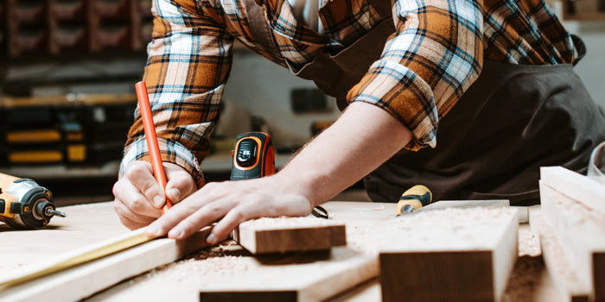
Question: What is the longest dimension of the red pencil near column 152, row 138? Round it.
Answer: About 18 centimeters.

Question: In this picture, how far from the camera is the red pencil near column 152, row 138? Round it.
Answer: About 105 centimeters.

